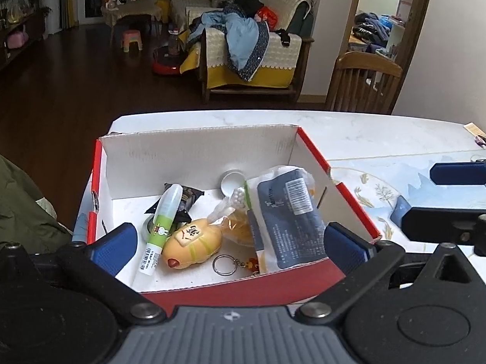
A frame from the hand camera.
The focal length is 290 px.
Estimate depth: the dark wrapper. Reply in plain English. -> The distance from the camera to the dark wrapper is 36.0 cm.
What's the minimum gripper opening that fits around the yellow bread-shaped toy? Reply in plain English. -> Width-wise, the yellow bread-shaped toy comes in at 4.8 cm.
Which has the larger distance to the camera, the green-white tube or the red-and-white cardboard box? Reply in plain English. -> Of the green-white tube and the red-and-white cardboard box, the one farther from the camera is the red-and-white cardboard box.
distance the marble table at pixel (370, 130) and the dark wrapper at pixel (190, 198)
Reply in plain English. -> Measured in 3D, the distance from the marble table to the dark wrapper is 51.1 cm.
